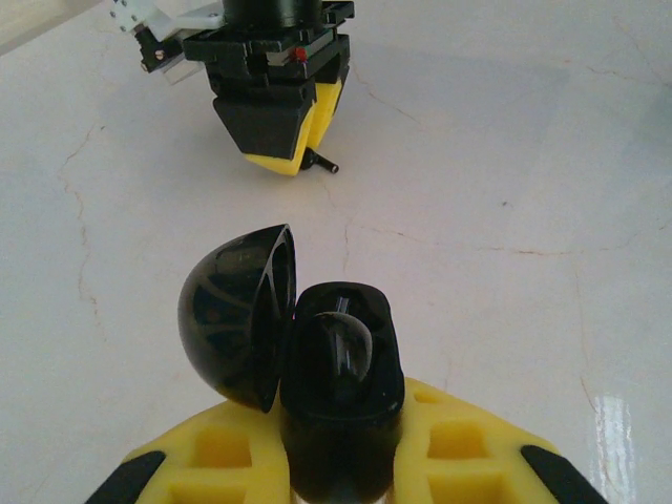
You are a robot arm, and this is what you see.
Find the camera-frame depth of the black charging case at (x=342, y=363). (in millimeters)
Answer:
65
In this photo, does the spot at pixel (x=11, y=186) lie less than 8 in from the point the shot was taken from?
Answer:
No
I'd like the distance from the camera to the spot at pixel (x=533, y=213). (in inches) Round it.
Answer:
10
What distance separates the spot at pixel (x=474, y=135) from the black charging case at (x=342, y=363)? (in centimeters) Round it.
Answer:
30
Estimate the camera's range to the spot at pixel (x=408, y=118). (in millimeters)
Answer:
341
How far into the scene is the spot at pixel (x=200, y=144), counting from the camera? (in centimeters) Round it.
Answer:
33
